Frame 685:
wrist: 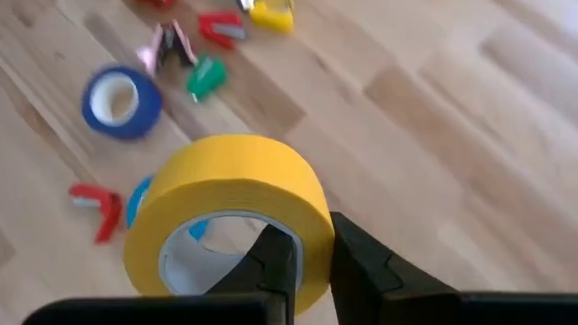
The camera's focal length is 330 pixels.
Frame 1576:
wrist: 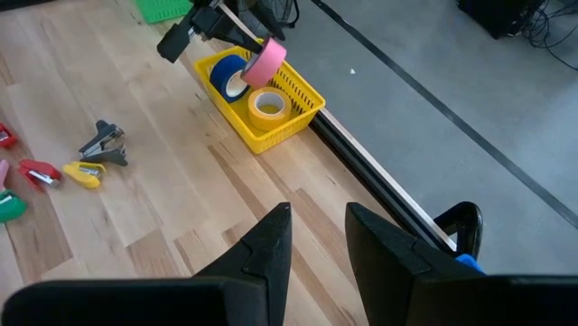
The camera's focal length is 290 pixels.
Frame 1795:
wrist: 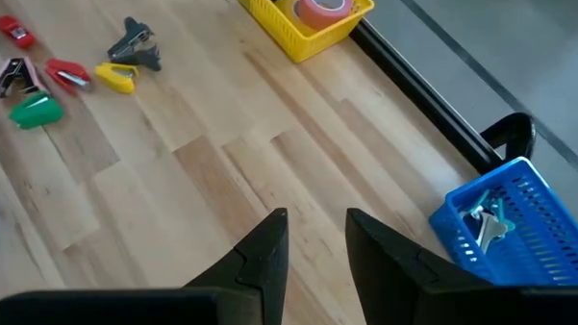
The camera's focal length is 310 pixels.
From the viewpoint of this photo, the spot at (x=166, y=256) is 27.8 centimetres away.
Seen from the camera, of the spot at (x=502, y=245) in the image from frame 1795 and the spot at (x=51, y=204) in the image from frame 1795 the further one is the spot at (x=502, y=245) in the image from frame 1795.
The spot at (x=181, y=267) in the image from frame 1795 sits 27.6 centimetres from the camera.
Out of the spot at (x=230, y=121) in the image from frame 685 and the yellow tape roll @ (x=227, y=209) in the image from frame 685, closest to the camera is the yellow tape roll @ (x=227, y=209) in the image from frame 685.
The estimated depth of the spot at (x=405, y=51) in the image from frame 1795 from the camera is 165.2 centimetres.
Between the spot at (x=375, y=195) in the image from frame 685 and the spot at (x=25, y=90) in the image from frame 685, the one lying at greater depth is the spot at (x=25, y=90) in the image from frame 685.
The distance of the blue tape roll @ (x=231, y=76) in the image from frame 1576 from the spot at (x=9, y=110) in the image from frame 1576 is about 29.1 centimetres.
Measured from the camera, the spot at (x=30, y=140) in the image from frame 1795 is 29.9 centimetres away.
